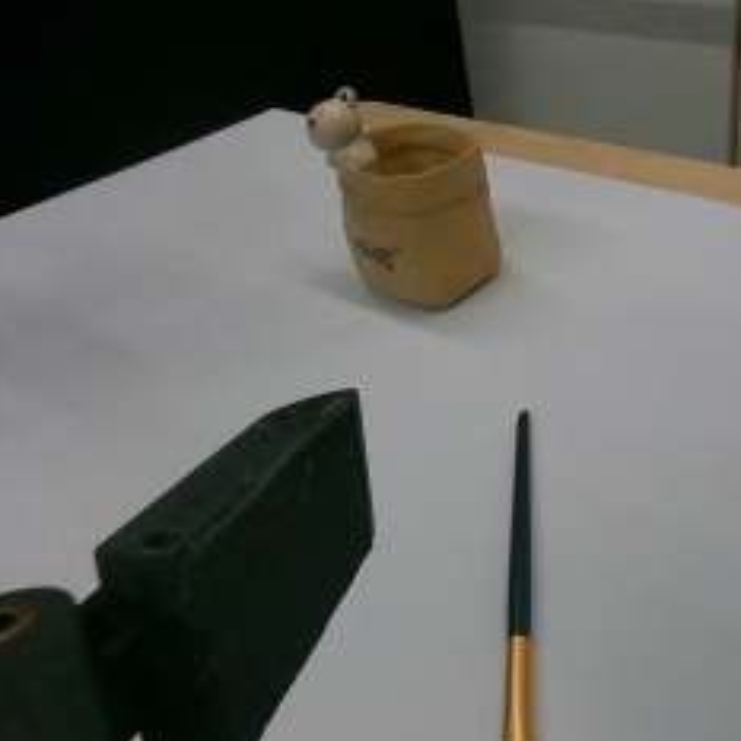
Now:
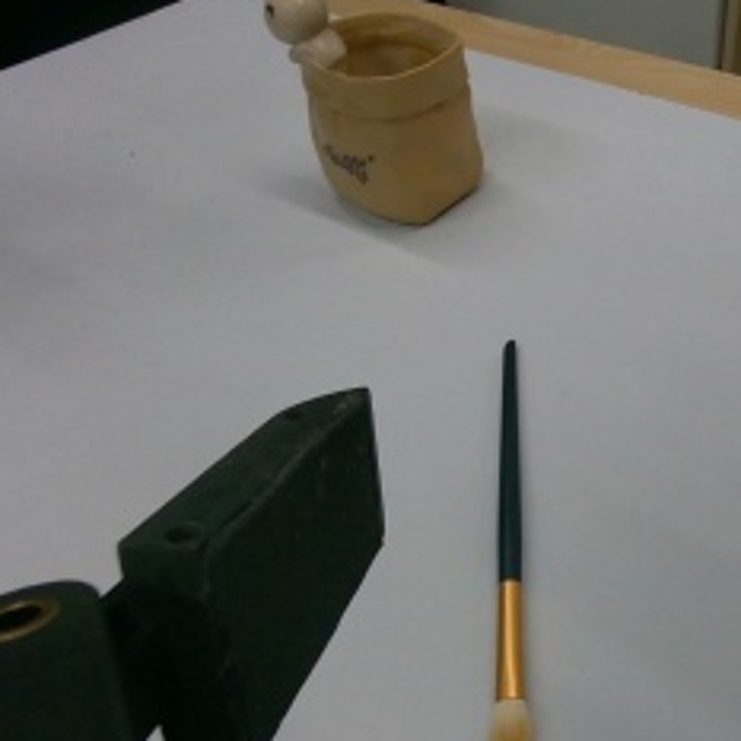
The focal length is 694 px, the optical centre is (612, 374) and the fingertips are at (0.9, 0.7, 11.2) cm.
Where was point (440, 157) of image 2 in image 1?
[460, 246]
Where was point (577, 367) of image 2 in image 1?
[588, 435]
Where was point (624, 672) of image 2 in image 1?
[631, 731]
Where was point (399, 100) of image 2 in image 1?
[422, 195]
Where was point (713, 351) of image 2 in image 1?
[722, 419]
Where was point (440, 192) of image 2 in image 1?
[461, 278]
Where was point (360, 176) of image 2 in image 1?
[388, 265]
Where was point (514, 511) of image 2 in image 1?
[524, 567]
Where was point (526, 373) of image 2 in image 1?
[539, 442]
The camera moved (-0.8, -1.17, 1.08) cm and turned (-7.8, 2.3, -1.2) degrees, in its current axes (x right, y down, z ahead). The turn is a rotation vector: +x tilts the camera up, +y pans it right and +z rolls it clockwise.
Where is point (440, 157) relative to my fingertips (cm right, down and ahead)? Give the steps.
Same point in image 1: (460, 246)
Lens distortion: small
Corrected for the turn = (460, 246) rotated by (7.8, -2.3, 1.2) degrees = (428, 140)
Disparity in y = 140 − 157 = -17 px
Pixels from centre = 140 − 374 = -234 px
Depth = (focal length × move down − pixels from centre × move ahead) ÷ disparity = (694 × (-1.17) − (-234) × 1.08) ÷ (-17) = (-811.98 − (-252.72)) ÷ (-17) = -559.26 ÷ (-17) = 32.9 cm
Right of the camera = (x − centre x) × depth ÷ focal length = (440 − 612) × 32.9 ÷ 694 = -8.2 cm
Down from the camera = (y − centre y) × depth ÷ focal length = (157 − 374) × 32.9 ÷ 694 = -10.3 cm
Offset = (right, down, depth) − fingertips = (-8.2, -10.3, 32.9) − (0.9, 0.7, 11.2) = (-9.1, -11.0, 21.7) cm
If I closed now, would that point be between the fingertips? no
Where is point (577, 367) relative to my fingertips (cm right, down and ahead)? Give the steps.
Same point in image 1: (588, 435)
Lens distortion: small
Corrected for the turn = (588, 435) rotated by (7.8, -2.3, 1.2) degrees = (560, 340)
Disparity in y = 340 − 367 = -27 px
Pixels from centre = 340 − 374 = -34 px
Depth = (focal length × move down − pixels from centre × move ahead) ÷ disparity = (694 × (-1.17) − (-34) × 1.08) ÷ (-27) = (-811.98 − (-36.72)) ÷ (-27) = -775.26 ÷ (-27) = 28.7 cm
Right of the camera = (x − centre x) × depth ÷ focal length = (577 − 612) × 28.7 ÷ 694 = -1.4 cm
Down from the camera = (y − centre y) × depth ÷ focal length = (367 − 374) × 28.7 ÷ 694 = -0.3 cm
Offset = (right, down, depth) − fingertips = (-1.4, -0.3, 28.7) − (0.9, 0.7, 11.2) = (-2.3, -1.0, 17.5) cm
If I closed now, would that point be between the fingertips? no
